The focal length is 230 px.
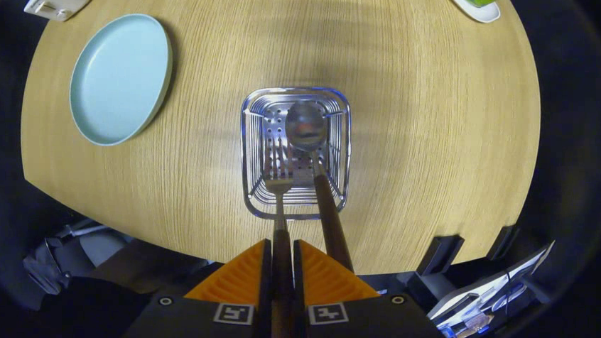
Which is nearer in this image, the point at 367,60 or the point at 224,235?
the point at 367,60

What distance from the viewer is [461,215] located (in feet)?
0.912

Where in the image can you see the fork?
(278, 177)

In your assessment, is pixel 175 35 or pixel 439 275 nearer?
pixel 175 35

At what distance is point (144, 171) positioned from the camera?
0.271 meters

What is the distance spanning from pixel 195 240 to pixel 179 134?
0.171 meters

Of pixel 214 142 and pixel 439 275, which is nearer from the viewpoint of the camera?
pixel 214 142

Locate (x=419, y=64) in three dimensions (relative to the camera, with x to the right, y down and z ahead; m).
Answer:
(0.150, -0.142, 0.232)

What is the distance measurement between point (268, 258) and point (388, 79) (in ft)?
0.792

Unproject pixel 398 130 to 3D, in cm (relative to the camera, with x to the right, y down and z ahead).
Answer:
(11.6, -4.9, 25.2)

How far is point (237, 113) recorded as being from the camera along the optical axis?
25.1 centimetres

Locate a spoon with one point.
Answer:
(306, 127)

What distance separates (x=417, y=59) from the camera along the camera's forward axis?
9.06 inches

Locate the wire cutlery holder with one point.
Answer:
(256, 119)

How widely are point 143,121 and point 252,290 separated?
249 millimetres

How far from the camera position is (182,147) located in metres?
0.261

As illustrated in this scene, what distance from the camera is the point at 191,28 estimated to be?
224 mm

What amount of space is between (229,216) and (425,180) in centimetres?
25.4

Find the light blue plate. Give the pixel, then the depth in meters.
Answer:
[120,78], 0.229 meters

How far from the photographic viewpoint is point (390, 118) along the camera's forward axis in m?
0.249

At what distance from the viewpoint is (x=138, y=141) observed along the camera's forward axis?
0.261 m
